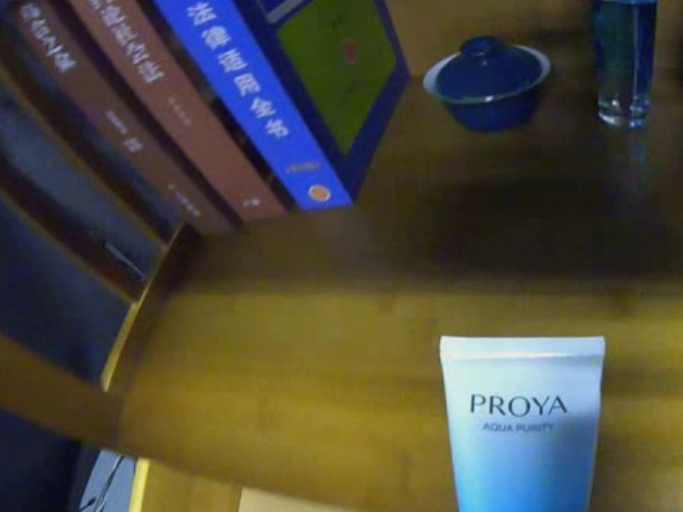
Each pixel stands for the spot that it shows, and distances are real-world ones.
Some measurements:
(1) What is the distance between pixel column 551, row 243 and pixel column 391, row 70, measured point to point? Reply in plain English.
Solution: Close to 214 mm.
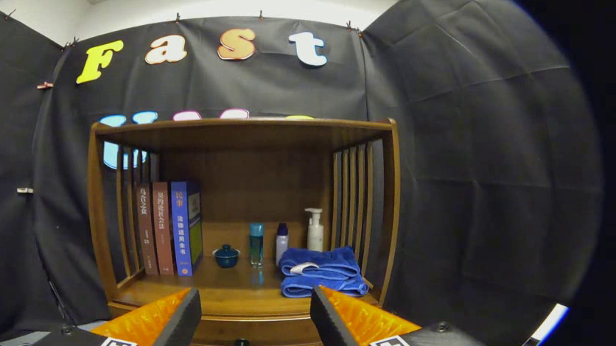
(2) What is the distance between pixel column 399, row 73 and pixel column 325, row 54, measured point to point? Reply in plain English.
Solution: Close to 410 mm.
